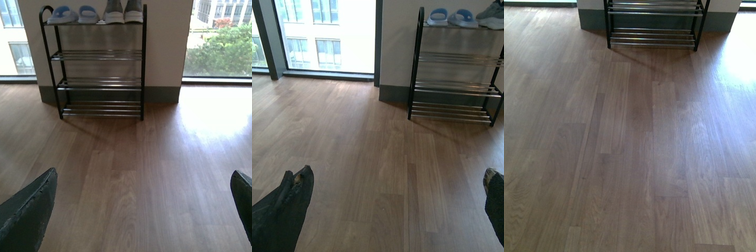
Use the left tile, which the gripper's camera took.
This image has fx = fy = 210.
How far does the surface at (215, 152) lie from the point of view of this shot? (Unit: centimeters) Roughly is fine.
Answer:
approx. 95 cm
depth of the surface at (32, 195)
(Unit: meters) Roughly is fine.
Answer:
approx. 0.08 m
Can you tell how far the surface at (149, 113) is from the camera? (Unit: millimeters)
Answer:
approx. 1248 mm
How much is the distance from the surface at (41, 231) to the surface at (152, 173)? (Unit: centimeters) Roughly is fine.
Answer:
approx. 79 cm
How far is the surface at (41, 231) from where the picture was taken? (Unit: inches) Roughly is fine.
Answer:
approx. 3 in
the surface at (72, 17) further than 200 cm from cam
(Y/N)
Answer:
N
